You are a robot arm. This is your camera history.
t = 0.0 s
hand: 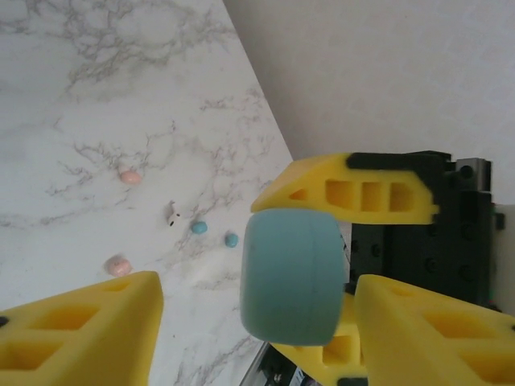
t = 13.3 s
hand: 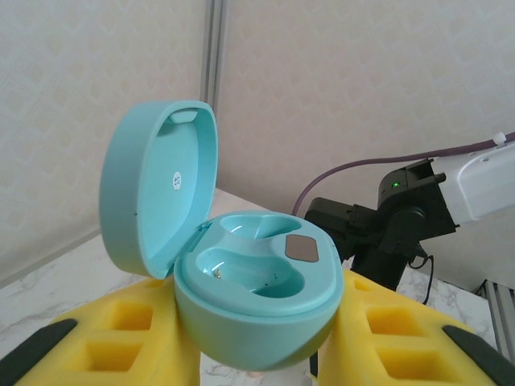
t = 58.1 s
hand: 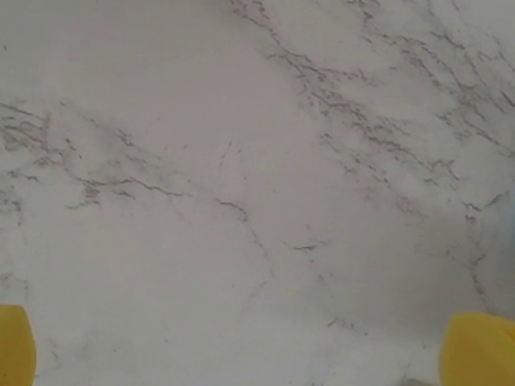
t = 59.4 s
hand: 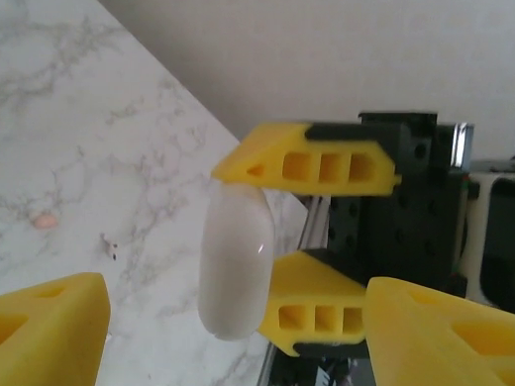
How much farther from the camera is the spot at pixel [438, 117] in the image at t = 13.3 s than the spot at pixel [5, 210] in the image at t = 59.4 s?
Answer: 225 mm
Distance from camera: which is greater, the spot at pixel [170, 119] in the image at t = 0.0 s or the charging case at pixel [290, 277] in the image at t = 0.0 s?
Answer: the spot at pixel [170, 119] in the image at t = 0.0 s
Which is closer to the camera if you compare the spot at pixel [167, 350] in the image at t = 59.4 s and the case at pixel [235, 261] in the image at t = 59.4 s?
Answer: the case at pixel [235, 261] in the image at t = 59.4 s
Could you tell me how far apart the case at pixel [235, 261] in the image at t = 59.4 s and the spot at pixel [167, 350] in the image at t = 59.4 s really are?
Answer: approx. 363 mm
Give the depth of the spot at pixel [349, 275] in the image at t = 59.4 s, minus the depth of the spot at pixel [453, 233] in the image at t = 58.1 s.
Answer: -134 mm
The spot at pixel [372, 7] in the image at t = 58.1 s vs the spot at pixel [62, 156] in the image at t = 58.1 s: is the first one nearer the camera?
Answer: no
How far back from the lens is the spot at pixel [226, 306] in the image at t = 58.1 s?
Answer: approx. 248 mm
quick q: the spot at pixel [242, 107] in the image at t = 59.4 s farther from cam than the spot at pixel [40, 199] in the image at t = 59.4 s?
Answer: yes
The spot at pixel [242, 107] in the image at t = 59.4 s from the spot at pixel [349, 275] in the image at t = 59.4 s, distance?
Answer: approx. 632 mm
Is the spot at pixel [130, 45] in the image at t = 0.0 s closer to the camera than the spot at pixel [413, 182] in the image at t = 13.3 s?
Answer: no
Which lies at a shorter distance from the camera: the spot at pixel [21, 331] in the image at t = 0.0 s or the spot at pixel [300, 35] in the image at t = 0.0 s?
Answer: the spot at pixel [21, 331] in the image at t = 0.0 s
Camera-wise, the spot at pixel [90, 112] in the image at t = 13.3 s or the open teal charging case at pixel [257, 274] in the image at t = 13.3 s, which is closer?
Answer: the open teal charging case at pixel [257, 274] in the image at t = 13.3 s
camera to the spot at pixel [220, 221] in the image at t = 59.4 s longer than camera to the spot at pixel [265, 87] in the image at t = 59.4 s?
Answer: no
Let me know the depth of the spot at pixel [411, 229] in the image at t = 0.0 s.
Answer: approx. 147 mm
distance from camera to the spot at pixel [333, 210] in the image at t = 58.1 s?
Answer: approx. 273 mm
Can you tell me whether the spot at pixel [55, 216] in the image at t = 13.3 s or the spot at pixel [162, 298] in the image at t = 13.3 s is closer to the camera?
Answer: the spot at pixel [162, 298] in the image at t = 13.3 s
